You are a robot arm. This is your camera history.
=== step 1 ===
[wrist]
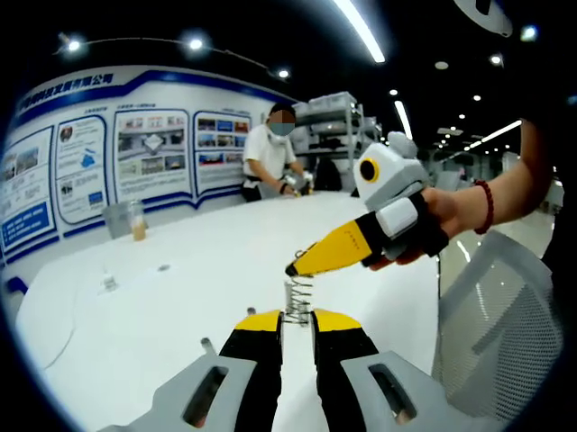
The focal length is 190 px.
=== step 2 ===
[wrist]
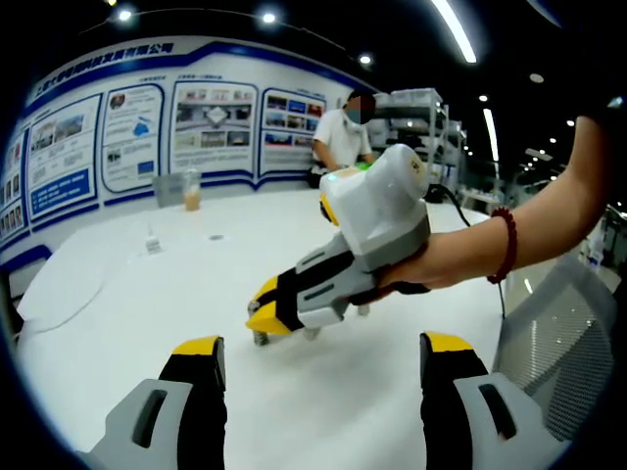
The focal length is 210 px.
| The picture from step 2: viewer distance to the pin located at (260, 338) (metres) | 0.20 |
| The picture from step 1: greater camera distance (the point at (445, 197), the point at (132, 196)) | point at (132, 196) |
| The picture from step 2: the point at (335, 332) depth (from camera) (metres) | 0.24 |
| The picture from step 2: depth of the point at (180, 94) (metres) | 1.32 |
